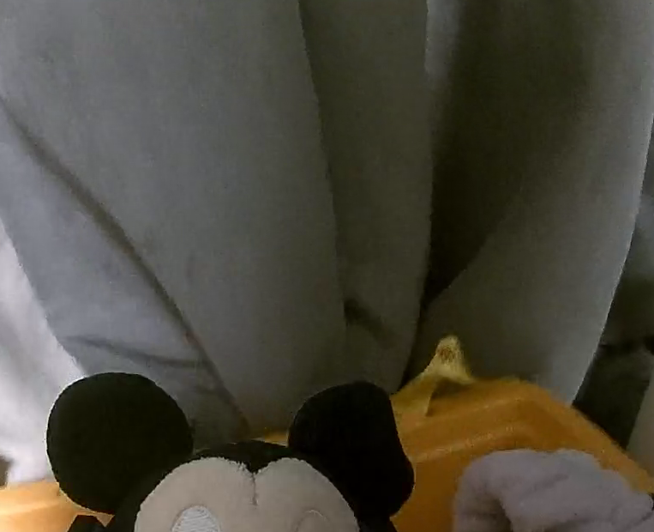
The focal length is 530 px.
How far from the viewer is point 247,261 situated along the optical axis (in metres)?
0.201

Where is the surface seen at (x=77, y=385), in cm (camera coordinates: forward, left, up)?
(10.7, 5.6, -2.6)

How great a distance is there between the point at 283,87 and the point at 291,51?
0.042ft

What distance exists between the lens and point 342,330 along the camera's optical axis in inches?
9.74

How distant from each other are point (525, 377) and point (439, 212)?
9.7cm

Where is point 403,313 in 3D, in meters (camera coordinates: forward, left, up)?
(0.266, -0.039, -0.023)

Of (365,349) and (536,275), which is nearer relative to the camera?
(536,275)

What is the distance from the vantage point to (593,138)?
0.648 feet

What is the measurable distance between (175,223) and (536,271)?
0.527 feet

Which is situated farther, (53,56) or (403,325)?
(403,325)

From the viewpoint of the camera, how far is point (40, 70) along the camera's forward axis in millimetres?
164

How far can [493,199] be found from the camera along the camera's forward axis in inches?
9.67

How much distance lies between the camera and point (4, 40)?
0.166m

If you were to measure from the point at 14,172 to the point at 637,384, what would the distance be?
450 mm

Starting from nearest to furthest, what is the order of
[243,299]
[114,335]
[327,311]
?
[243,299] → [327,311] → [114,335]

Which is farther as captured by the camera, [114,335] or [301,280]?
[114,335]

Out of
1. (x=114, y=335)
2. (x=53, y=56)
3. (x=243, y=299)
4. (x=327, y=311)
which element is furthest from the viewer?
(x=114, y=335)

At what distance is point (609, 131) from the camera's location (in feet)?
0.645

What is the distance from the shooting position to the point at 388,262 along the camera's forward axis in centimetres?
24.8

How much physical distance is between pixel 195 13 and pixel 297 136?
56 mm

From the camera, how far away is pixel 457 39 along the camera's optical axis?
26.7cm

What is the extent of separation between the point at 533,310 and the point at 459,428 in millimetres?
72

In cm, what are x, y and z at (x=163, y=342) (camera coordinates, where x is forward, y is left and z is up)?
(25.6, 8.3, -3.8)
